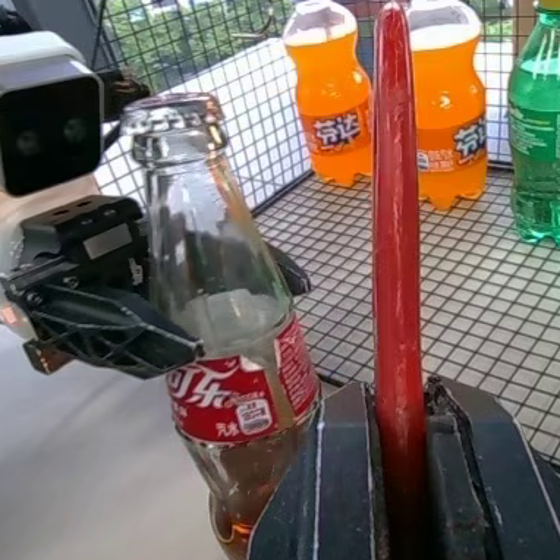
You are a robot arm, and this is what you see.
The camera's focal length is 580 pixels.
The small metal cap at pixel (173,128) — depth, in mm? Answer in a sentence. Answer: In camera coordinates, the small metal cap at pixel (173,128) has a depth of 169 mm.
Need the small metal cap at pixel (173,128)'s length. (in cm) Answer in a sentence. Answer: In the real world, the longest dimension of the small metal cap at pixel (173,128) is about 3.0 cm.
